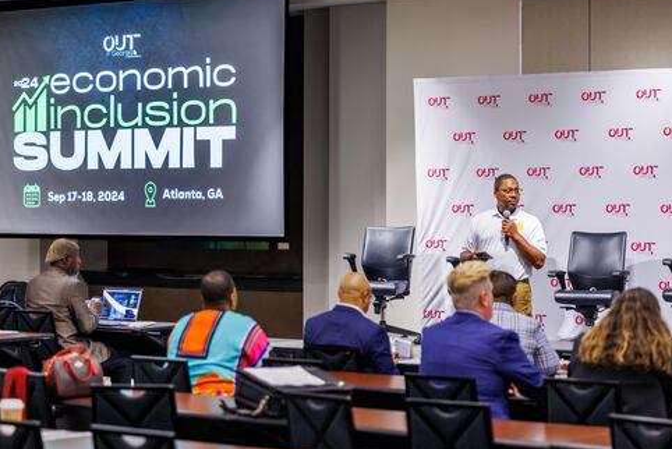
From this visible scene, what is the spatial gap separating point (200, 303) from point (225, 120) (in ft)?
7.79

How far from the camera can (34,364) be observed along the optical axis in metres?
10.2

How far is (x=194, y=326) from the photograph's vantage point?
289 inches

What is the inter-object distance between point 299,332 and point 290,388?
8.66 meters

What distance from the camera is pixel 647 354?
19.6 feet

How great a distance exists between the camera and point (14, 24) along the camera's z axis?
15.4 metres

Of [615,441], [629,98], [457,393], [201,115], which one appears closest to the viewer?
[615,441]

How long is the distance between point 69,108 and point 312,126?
244cm

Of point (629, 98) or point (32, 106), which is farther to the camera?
point (32, 106)

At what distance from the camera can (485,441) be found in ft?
17.6

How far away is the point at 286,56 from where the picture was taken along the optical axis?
13.5 meters

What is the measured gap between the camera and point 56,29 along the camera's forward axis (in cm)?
1519

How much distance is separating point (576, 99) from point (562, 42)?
625 mm

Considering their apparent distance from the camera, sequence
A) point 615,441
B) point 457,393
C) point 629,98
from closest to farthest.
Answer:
point 615,441
point 457,393
point 629,98

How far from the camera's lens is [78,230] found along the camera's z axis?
49.1 ft

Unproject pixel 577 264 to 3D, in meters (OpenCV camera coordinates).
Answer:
(1.86, 0.30, 11.73)

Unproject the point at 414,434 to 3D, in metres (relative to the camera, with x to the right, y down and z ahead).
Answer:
(0.28, 0.76, 5.54)

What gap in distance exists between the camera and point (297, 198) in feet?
49.5

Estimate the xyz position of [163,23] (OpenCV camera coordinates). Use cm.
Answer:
(-162, -189, 1441)

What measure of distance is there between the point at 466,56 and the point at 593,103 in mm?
1475

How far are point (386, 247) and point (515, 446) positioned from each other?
7.51 metres

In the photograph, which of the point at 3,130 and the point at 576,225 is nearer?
the point at 576,225

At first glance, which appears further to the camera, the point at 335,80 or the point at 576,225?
the point at 335,80
